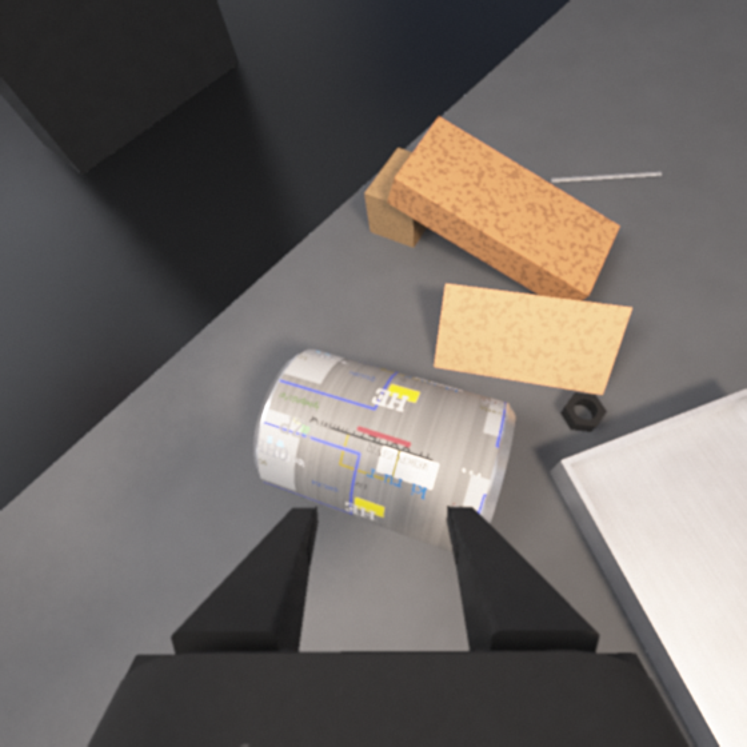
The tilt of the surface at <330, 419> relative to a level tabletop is 9°.
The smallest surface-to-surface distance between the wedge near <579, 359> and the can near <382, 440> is 40 millimetres.
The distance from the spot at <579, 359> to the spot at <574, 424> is 38 millimetres.
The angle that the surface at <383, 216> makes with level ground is 90°.
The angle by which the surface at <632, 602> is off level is 89°.
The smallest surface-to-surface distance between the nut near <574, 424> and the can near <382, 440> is 43 millimetres.
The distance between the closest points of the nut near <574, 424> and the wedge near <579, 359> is 5 millimetres.
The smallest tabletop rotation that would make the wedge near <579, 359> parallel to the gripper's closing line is 14°.
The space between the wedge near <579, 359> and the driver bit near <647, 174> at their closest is 134 millimetres.
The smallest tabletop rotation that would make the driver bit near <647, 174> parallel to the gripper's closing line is 2°.
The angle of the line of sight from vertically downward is 26°.
